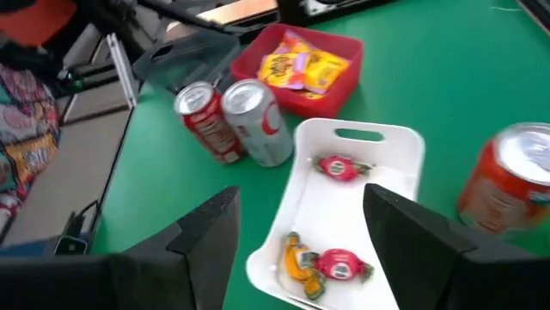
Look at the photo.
(1) Is the width of the silver can at (254, 119) shorter than 8 centimeters? Format: JSON
Solution: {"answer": true}
(2) The spot occupied by the silver can at (254, 119) is where the red cola can at (198, 106) needs to end up; what move in the camera's left/right, up/down and forward/back directions gets it there? In cm, please. Positive means right and down and forward. Format: JSON
Solution: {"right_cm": 7.1, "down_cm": 1.9, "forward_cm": -2.2}
